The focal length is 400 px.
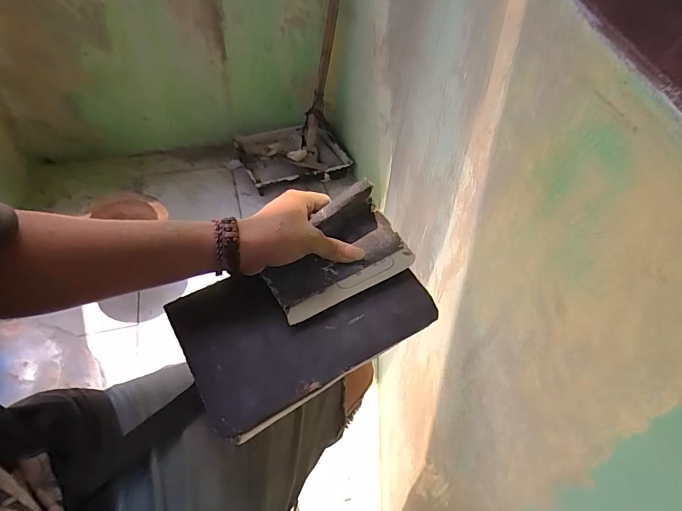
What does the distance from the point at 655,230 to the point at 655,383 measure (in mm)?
78

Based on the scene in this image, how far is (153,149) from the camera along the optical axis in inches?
58.08

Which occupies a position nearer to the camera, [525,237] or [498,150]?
[525,237]

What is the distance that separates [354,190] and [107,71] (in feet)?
4.185

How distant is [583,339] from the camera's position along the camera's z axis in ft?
0.857

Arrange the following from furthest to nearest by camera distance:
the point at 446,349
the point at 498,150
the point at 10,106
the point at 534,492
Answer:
the point at 10,106 → the point at 446,349 → the point at 498,150 → the point at 534,492

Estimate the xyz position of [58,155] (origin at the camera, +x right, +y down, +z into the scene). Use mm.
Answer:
(-1000, -353, 1433)

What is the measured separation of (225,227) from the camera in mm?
345

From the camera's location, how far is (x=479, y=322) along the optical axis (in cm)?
41.9

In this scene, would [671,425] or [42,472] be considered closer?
[671,425]

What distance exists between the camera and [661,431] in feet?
0.635

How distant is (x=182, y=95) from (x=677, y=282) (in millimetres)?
1516

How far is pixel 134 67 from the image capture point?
51.63 inches

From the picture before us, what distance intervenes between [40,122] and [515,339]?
161.0cm

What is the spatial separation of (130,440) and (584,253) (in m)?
0.362

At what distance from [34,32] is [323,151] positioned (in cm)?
94.0

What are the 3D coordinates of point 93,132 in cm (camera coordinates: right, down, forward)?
(-83.7, -41.5, 136.5)

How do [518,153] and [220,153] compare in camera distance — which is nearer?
[518,153]

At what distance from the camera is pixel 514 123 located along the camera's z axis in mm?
403

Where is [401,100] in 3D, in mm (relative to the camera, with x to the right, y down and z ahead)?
(178, -454, 1188)

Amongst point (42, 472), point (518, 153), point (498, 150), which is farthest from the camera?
point (498, 150)

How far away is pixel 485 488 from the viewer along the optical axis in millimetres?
371

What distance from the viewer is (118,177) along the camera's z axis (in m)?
1.434
